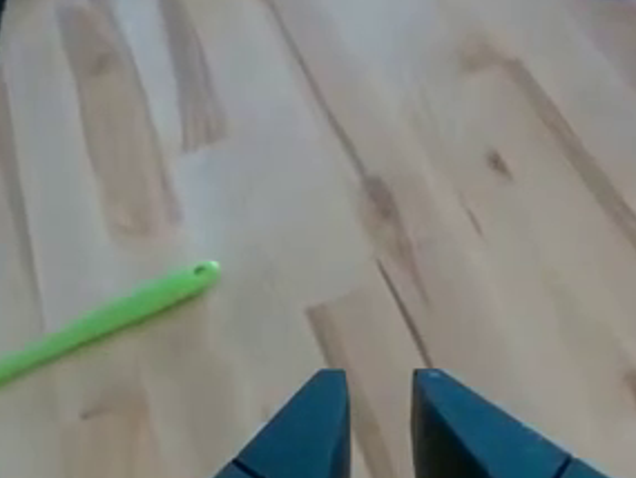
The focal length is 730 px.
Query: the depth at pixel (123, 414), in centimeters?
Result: 35 cm.
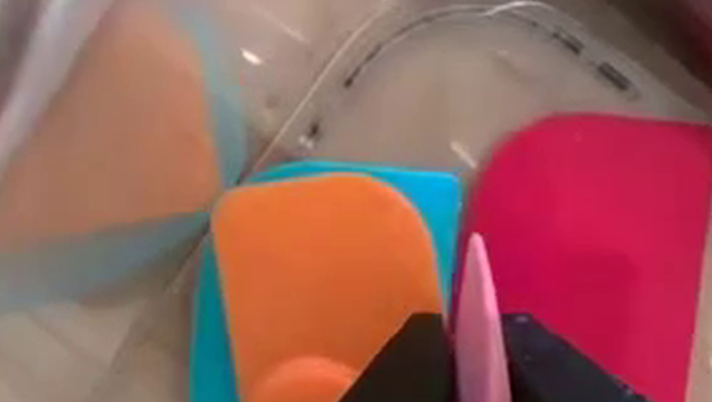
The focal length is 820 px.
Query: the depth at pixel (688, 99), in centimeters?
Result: 13 cm.
